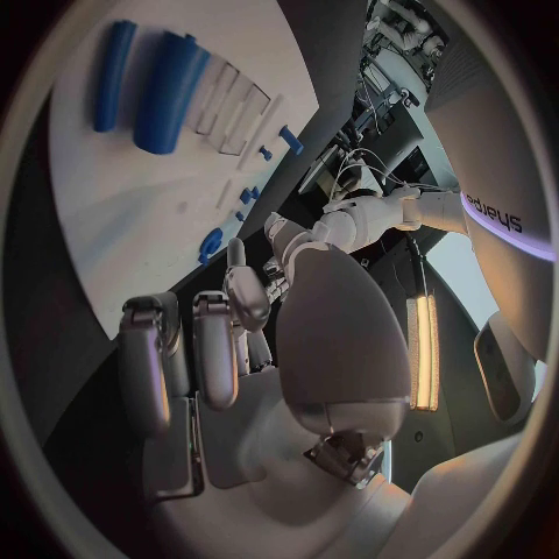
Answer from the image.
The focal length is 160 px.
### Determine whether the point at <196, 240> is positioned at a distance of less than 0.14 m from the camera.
no

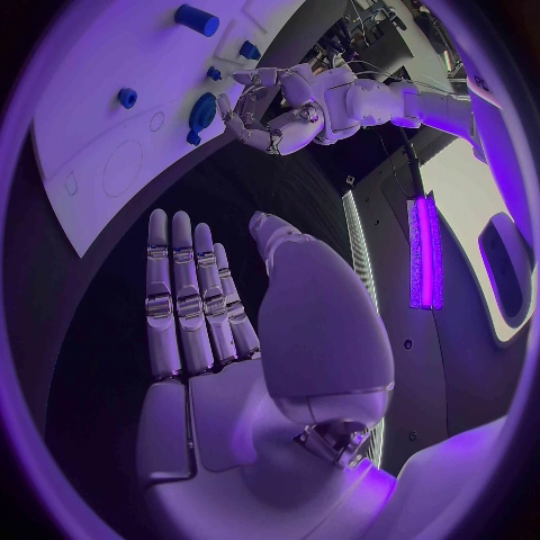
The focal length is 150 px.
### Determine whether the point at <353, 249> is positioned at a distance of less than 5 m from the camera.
yes

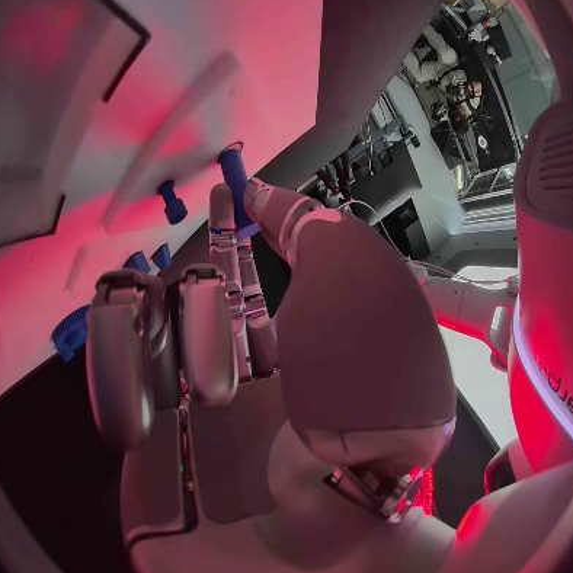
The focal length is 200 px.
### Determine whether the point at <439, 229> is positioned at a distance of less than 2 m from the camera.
no

